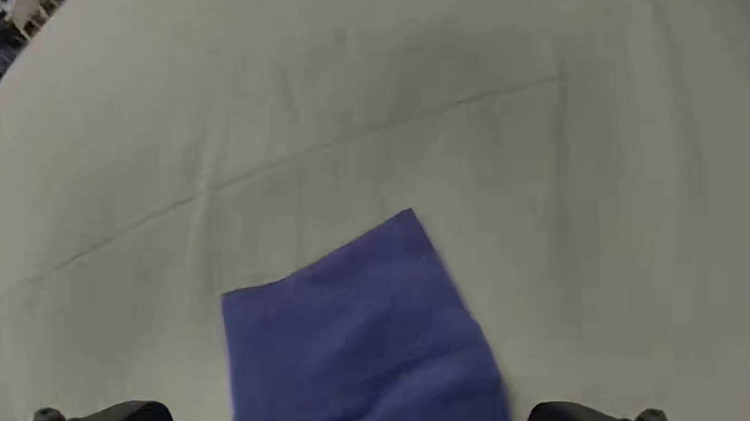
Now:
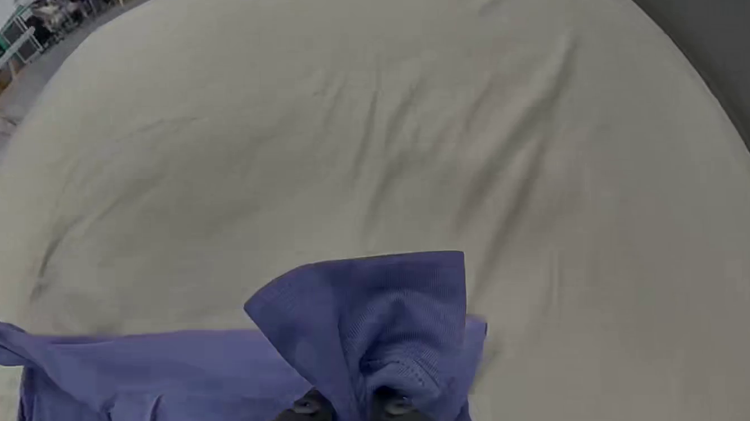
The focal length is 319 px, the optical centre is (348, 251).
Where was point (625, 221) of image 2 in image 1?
out of view
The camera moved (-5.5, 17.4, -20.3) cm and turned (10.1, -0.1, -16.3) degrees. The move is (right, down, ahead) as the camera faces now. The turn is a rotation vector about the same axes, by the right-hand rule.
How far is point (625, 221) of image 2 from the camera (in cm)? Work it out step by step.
Same point in image 1: out of view, so can't triangulate
Estimated depth ≈ 22.7 cm
